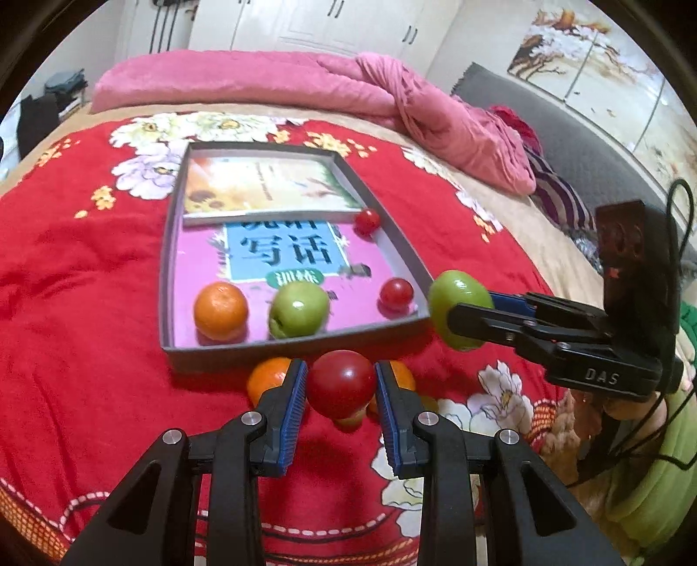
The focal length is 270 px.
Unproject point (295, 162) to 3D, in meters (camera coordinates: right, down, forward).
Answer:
(-0.069, -0.193, 0.345)

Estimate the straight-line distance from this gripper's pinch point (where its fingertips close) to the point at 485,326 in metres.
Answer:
0.081

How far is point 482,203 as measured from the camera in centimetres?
53.7

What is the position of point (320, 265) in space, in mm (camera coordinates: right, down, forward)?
(-21, -30, 246)

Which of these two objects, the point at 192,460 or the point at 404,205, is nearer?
the point at 192,460

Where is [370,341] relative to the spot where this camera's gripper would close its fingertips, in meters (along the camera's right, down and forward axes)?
(0.022, -0.001, 0.076)

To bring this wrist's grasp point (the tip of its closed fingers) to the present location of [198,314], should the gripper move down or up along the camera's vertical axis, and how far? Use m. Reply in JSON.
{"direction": "up", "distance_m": 0.025}

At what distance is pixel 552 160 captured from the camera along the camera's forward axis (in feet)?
3.411

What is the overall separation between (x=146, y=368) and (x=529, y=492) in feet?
0.668

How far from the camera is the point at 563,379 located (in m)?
0.089

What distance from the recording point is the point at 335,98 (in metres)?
0.600

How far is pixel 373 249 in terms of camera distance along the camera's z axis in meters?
0.291

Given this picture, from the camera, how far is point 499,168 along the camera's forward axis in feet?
2.140

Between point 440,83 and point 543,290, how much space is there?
9.364ft

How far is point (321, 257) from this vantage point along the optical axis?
254 mm

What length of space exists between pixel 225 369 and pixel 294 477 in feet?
0.275

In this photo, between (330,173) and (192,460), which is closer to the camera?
(192,460)

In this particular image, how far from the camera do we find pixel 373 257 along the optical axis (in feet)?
0.927

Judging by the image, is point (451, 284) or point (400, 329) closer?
point (451, 284)

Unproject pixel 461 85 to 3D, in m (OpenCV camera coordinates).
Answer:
(0.938, -1.694, 1.483)

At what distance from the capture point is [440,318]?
0.158 m

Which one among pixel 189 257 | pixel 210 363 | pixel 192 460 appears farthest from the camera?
pixel 189 257

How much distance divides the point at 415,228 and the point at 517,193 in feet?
2.219

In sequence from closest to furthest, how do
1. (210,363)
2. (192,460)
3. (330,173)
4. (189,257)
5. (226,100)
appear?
(192,460) < (210,363) < (189,257) < (330,173) < (226,100)

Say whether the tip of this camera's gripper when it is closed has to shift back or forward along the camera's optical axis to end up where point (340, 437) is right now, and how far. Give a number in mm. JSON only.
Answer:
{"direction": "forward", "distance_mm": 35}

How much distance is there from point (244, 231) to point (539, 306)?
265 mm

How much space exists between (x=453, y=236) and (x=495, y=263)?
3.33 inches
